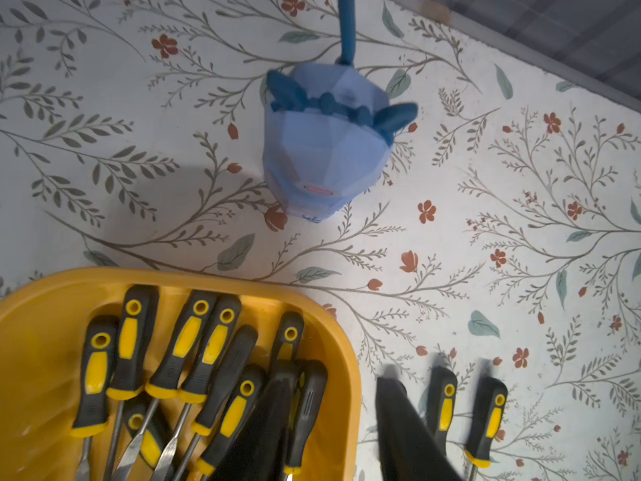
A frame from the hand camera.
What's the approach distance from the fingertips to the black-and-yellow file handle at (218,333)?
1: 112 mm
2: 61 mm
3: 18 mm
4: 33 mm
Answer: 2
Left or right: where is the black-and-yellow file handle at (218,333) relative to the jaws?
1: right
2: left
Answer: 2
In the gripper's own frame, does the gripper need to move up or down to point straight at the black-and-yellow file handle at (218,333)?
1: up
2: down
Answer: 2
